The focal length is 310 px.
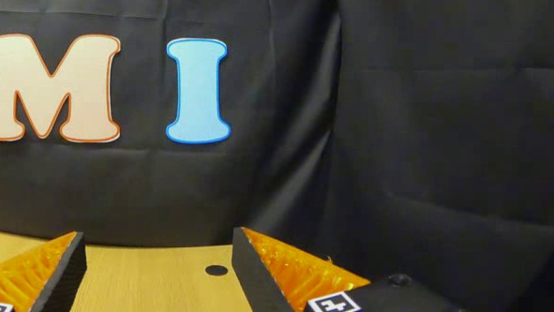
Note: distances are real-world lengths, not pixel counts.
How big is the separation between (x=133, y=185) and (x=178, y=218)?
7.01 inches

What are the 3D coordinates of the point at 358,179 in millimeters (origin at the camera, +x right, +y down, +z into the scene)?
(276, 94, 978)

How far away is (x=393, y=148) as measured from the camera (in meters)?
0.87

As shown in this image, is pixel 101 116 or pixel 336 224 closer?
pixel 101 116

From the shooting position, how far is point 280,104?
0.91 meters

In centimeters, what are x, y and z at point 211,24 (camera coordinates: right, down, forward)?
(-16.8, -42.1, 76.6)

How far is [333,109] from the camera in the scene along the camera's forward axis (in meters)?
1.05

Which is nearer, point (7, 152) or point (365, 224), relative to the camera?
point (7, 152)

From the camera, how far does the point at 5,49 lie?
0.47m

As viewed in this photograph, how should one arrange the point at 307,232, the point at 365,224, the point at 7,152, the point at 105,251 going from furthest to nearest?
the point at 307,232 > the point at 365,224 > the point at 105,251 > the point at 7,152

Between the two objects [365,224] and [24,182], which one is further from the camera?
[365,224]

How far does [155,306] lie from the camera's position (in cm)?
54.5

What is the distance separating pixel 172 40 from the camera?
0.72 meters

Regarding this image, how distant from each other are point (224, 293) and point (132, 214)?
36.2 centimetres

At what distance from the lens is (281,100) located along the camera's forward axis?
2.989 ft

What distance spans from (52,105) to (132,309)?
0.60 metres

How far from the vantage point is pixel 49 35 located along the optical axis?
536 millimetres

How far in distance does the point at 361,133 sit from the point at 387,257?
17.99 inches

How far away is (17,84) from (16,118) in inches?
4.03

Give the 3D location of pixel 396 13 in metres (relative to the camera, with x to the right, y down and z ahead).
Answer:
(0.421, -0.452, 0.803)

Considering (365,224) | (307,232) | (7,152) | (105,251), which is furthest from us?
(307,232)

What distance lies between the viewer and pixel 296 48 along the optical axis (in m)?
0.91

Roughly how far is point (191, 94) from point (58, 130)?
378 mm
